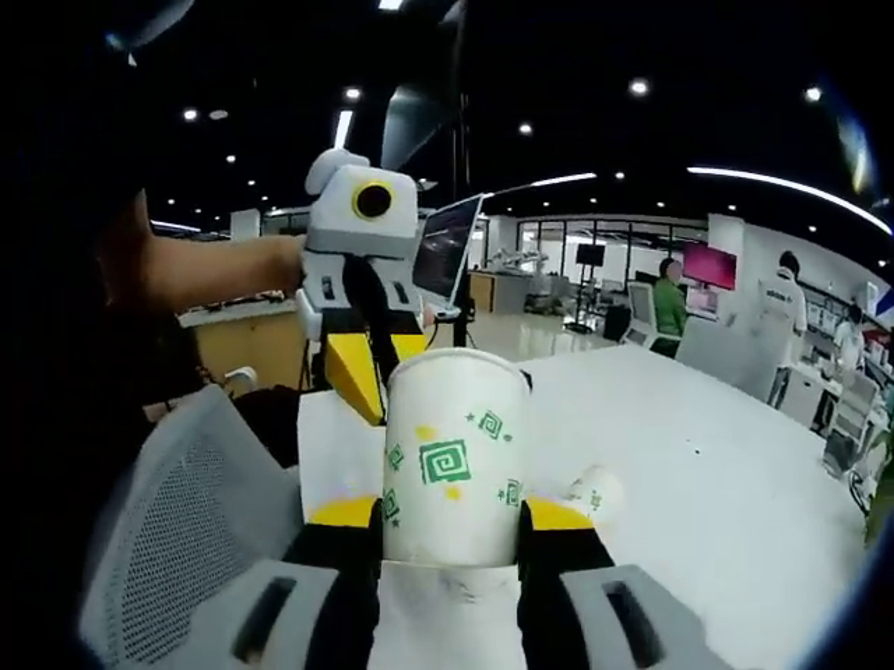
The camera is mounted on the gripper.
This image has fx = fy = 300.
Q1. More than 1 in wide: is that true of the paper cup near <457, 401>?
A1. yes

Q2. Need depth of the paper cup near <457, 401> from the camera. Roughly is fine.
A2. ~11 cm

